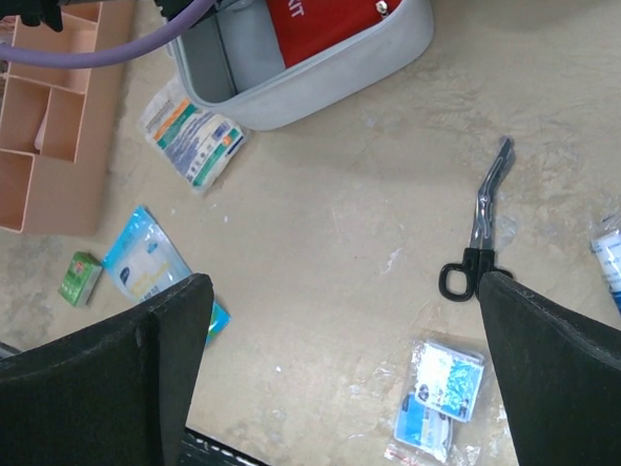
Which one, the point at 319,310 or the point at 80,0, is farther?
the point at 319,310

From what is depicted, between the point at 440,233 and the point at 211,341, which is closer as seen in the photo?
the point at 440,233

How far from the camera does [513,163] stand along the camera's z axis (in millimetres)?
376

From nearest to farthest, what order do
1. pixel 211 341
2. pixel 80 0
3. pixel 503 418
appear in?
pixel 80 0 < pixel 503 418 < pixel 211 341

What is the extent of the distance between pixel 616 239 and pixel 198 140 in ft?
1.33

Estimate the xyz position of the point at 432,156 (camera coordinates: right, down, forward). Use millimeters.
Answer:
(111, -70, 406)

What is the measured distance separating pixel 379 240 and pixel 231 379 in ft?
0.71

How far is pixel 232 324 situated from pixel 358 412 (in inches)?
6.27

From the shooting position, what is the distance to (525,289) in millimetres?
118

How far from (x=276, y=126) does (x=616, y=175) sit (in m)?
0.31

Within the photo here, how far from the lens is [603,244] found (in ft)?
1.05

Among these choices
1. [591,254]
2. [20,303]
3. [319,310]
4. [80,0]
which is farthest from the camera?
[20,303]

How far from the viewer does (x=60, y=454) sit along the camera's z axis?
0.07m

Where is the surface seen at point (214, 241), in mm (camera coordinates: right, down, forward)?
(-102, 9, 504)

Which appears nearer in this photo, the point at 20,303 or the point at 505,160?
the point at 505,160

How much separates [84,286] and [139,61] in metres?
0.28

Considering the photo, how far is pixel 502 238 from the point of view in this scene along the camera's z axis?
377 mm

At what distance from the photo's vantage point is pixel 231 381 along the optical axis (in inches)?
19.18

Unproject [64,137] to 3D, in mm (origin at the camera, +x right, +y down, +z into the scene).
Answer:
(-282, -110, 548)

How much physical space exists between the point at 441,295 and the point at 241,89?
292mm

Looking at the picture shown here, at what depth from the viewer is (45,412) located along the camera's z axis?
71mm

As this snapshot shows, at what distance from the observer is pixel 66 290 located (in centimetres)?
57.3

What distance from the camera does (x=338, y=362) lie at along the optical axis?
43.6 centimetres
